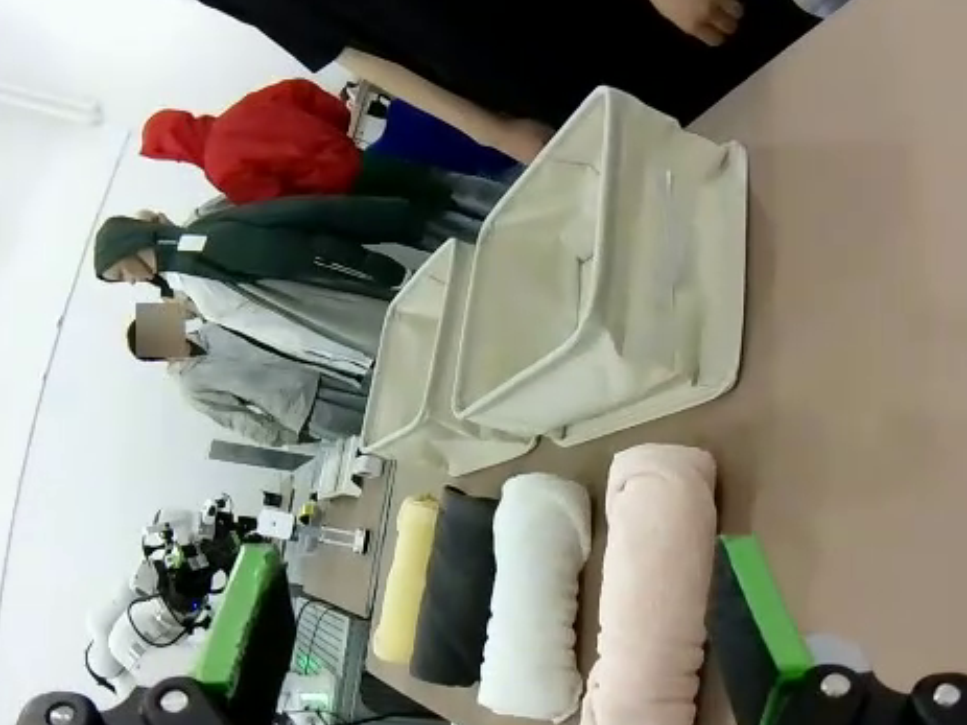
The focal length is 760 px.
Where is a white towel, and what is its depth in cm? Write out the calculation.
Location: (544, 515)
Endpoints: (528, 717), (549, 476)
Size in the image = sqrt((549 - 528)^2 + (717 - 476)^2) = 242 px
Physical size ≈ 20.5 cm
Depth = focal length * physical size / size in the image = 760 * 20.5 / 242 = 64.4 cm
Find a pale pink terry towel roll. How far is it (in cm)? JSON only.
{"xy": [635, 723], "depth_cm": 45.3}
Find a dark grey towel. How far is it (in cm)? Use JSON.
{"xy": [460, 575], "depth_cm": 78.1}
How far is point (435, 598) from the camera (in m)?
0.786
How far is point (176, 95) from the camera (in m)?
3.799
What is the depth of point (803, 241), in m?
0.503
